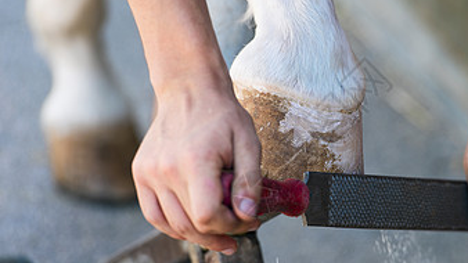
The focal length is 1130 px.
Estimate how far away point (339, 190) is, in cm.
110.2
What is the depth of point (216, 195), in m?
1.005
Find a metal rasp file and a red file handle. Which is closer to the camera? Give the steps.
Metal rasp file: at (389, 202), depth ≈ 116.9 cm
Red file handle: at (274, 195), depth ≈ 105.1 cm
Comparison: 105.1 < 116.9
Closer: red file handle
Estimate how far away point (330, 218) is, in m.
1.093
